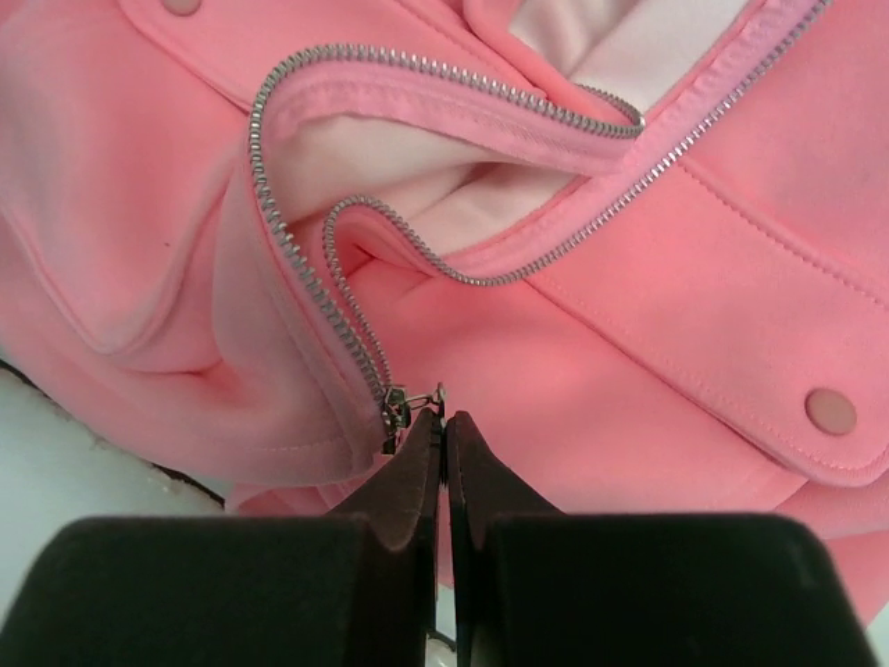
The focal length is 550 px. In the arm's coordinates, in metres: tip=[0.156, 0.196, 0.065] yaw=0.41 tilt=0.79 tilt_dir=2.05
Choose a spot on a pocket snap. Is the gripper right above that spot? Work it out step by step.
Pocket snap: at (832, 409)
Where the gripper would land: (447, 392)
Error right in the image ≈ 0.134 m
Error up in the image ≈ -0.007 m
Image right, in the arm's axes = (cos(yaw), sin(yaw)) = (cos(0.41), sin(0.41)) = (0.917, 0.399)
Image up, in the arm's axes = (-sin(yaw), cos(yaw)) = (-0.399, 0.917)
Move = error right × image right + error up × image up = 0.134 × (0.917, 0.399) + (-0.007) × (-0.399, 0.917) = (0.126, 0.047) m
Goal = tip + move = (0.156, 0.196) + (0.126, 0.047) = (0.282, 0.243) m
Distance to move = √(0.126² + 0.047²) = 0.134 m
Lined up (within 0.02 m)? 0.134 ≥ 0.02, so no
